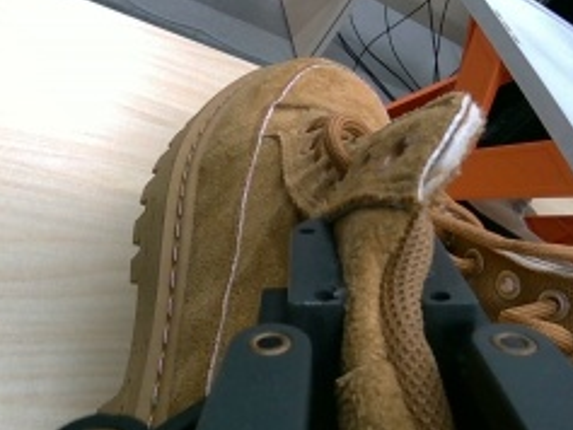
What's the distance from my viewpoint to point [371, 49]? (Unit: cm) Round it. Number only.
216

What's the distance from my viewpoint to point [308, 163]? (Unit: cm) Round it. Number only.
16

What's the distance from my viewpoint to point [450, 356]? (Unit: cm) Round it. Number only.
8

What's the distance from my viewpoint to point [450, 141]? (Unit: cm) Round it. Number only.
10

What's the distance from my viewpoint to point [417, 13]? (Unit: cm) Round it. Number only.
168

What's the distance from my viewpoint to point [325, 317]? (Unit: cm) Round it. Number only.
8

